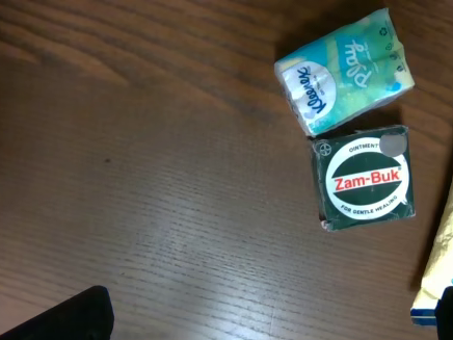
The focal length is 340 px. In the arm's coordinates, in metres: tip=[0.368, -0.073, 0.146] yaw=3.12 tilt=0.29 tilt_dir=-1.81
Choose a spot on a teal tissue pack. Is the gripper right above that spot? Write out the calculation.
Teal tissue pack: pixel (344, 74)
Going straight down, the gripper lands at: (257, 196)
Offset right in the picture ≈ 0.051 m
Offset up in the picture ≈ 0.083 m
Picture right, in the arm's axes = (cos(yaw), sin(yaw)) = (cos(3.12), sin(3.12)) = (-1.000, 0.022)
Picture up, in the arm's axes = (-sin(yaw), cos(yaw)) = (-0.022, -1.000)
Move = offset right * picture right + offset up * picture up = 0.051 * (-1.000, 0.022) + 0.083 * (-0.022, -1.000) = (-0.053, -0.082) m
New position = tip + move = (0.368, -0.073) + (-0.053, -0.082) = (0.315, -0.155) m
Distance to move = sqrt((-0.053)^2 + (-0.082)^2) = 0.098 m
Lined up (within 0.02 m)? 0.098 >= 0.02, so no
